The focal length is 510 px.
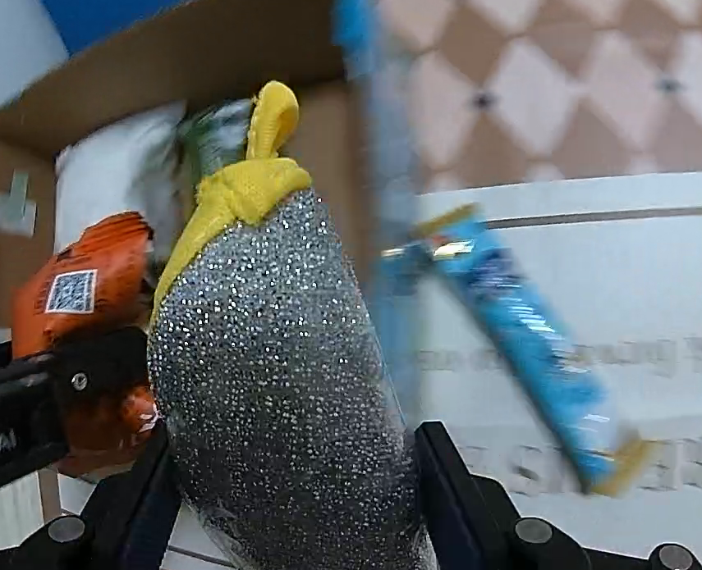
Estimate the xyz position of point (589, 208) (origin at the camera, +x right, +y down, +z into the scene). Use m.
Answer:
(0.128, -0.041, 0.246)

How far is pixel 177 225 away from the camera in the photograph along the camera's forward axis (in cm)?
32.8

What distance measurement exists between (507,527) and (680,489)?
211 mm

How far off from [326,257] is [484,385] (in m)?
0.185

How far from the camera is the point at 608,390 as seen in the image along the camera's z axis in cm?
23.4

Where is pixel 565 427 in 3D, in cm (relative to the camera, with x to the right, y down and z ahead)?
(10.4, 6.8, 22.1)

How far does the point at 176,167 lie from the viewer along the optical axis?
1.099 feet

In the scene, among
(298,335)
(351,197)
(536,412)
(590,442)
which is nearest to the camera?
(298,335)

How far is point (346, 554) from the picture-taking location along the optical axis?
0.103m

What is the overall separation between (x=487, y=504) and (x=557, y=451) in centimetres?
18.2

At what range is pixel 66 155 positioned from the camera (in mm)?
326

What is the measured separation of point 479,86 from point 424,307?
5.25 inches

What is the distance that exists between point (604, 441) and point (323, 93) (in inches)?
10.05

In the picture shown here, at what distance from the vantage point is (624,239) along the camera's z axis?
238 mm

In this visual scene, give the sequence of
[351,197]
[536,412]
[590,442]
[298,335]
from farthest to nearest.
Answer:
1. [351,197]
2. [536,412]
3. [590,442]
4. [298,335]

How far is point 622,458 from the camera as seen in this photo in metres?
0.213

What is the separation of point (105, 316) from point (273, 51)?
18.8 cm

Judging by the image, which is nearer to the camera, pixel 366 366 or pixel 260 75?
pixel 366 366

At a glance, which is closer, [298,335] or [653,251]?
[298,335]

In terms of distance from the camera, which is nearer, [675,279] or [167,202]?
[675,279]

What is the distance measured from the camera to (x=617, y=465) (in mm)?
212

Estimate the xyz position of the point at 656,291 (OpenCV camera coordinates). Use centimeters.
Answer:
(16.0, 0.2, 22.9)

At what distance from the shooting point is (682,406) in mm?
217
